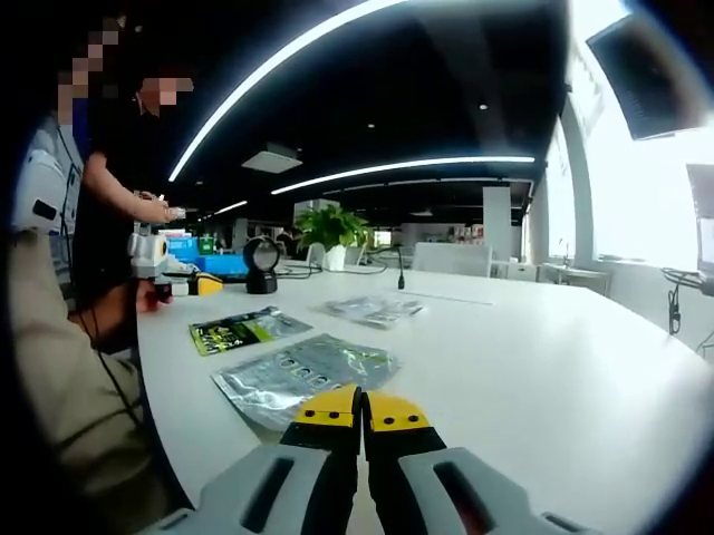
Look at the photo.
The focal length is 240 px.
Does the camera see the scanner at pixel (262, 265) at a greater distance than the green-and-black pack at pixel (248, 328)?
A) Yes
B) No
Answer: A
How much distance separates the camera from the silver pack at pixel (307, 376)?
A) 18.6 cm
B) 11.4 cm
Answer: A
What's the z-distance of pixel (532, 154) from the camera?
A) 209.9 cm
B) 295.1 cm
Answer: B
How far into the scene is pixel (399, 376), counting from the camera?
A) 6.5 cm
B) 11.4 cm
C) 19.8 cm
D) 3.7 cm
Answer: C
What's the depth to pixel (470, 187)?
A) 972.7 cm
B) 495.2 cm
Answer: B
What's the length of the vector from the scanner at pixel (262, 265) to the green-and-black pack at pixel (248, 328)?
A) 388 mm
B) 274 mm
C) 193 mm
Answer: B
